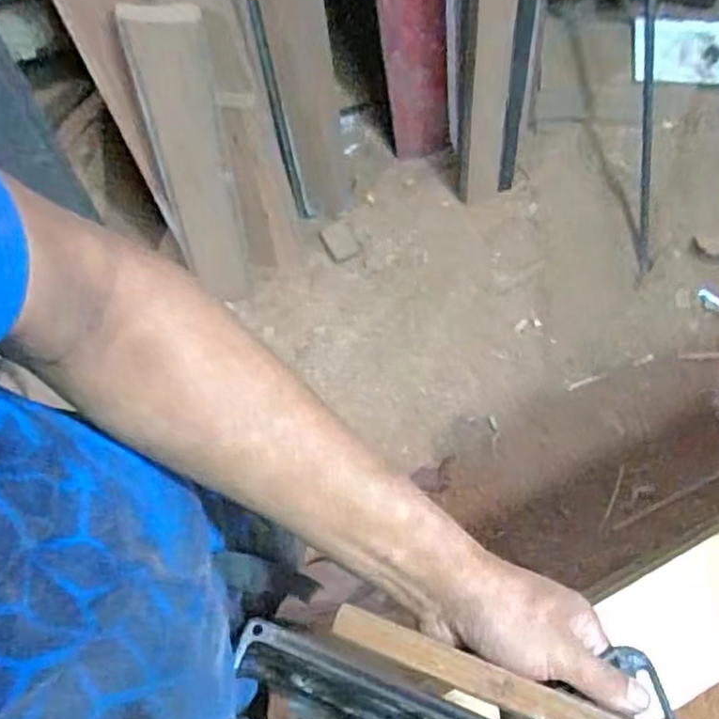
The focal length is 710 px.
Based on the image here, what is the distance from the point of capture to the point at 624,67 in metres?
1.474

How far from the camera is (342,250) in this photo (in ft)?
4.842

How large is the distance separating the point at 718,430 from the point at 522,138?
688 millimetres

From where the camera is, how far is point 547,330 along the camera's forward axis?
1372 mm

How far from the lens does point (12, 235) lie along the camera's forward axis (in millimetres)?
284

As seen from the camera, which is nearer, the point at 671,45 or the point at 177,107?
the point at 177,107

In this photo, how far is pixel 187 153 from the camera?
1243 millimetres

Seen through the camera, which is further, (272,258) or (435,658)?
(272,258)

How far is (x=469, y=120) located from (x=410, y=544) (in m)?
1.195

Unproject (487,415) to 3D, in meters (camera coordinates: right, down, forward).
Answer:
(0.249, 0.111, 1.350)

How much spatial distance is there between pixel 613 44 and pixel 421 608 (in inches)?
56.04

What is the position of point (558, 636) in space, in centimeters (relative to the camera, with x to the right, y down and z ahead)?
(10.7, 14.8, 35.7)

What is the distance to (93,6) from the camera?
42.71 inches

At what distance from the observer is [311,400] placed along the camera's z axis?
38.3 centimetres

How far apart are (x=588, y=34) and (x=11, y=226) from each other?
4.862 feet

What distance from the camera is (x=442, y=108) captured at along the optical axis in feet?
4.674

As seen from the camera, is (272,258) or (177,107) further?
(272,258)

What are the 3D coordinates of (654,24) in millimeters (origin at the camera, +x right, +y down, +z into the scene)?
(599, -668, 1473)

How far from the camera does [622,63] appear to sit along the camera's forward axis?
1472 millimetres

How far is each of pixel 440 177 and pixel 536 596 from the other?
4.046ft

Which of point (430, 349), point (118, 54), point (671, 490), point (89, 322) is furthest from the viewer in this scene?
point (430, 349)

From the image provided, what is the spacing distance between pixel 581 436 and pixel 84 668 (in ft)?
3.832

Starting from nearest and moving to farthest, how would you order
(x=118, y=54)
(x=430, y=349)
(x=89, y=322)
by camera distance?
(x=89, y=322) < (x=118, y=54) < (x=430, y=349)
